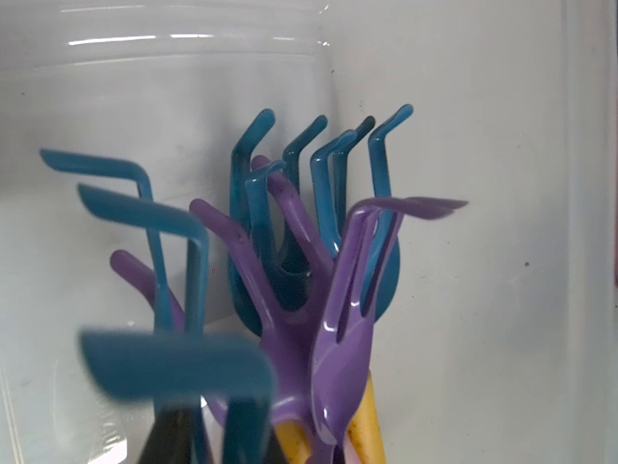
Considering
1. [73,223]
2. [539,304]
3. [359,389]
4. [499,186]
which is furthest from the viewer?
[539,304]

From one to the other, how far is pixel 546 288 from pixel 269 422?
32.3cm

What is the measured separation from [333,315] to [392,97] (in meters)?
0.128

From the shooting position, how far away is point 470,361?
0.303m

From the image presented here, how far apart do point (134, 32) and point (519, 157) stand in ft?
0.882

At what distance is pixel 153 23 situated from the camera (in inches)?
5.05

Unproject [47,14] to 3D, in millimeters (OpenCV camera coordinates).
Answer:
(-87, -68, 106)

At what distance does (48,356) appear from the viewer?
0.128 m

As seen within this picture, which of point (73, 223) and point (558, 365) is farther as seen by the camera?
point (558, 365)

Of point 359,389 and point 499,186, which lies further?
point 499,186

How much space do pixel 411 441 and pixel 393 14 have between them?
23.6cm

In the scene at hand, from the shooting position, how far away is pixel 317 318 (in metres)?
0.147

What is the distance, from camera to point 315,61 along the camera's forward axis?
0.179 metres

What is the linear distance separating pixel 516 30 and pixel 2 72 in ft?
0.984

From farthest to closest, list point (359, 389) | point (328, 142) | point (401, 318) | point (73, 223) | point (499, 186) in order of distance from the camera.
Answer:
1. point (499, 186)
2. point (401, 318)
3. point (328, 142)
4. point (359, 389)
5. point (73, 223)

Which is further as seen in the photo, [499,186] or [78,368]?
[499,186]

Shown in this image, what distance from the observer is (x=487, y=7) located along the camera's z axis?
256 millimetres

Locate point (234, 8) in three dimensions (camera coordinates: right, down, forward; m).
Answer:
(-0.030, -0.087, 0.148)

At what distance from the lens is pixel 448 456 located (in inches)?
11.98

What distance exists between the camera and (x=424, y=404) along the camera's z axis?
27.8cm

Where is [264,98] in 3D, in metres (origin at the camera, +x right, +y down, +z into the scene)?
(-0.020, -0.055, 0.165)

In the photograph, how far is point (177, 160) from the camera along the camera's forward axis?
14.4cm

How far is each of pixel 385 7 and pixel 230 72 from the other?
98 millimetres
